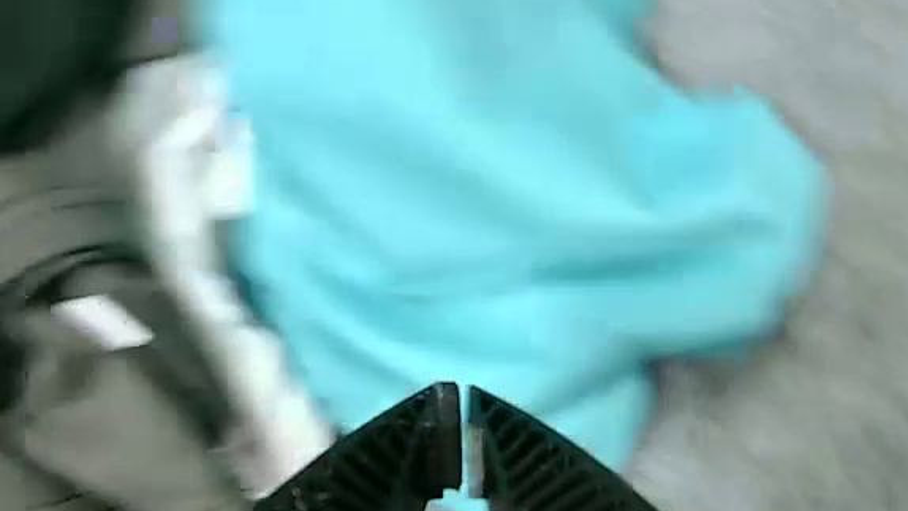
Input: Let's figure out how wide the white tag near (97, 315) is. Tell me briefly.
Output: The white tag near (97, 315): about 10mm.
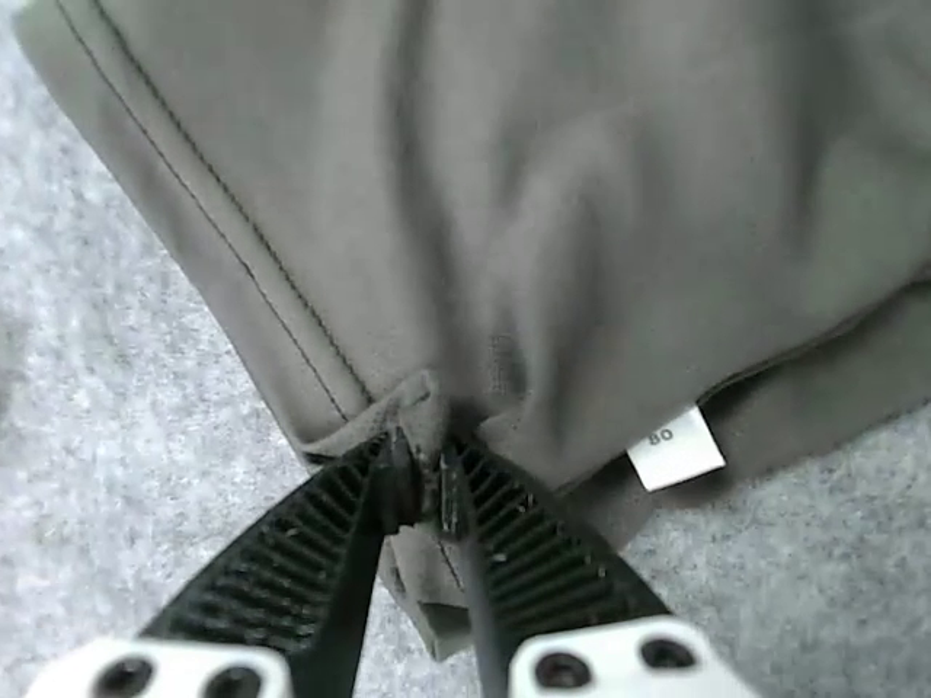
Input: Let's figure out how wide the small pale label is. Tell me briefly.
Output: The small pale label: about 11mm.
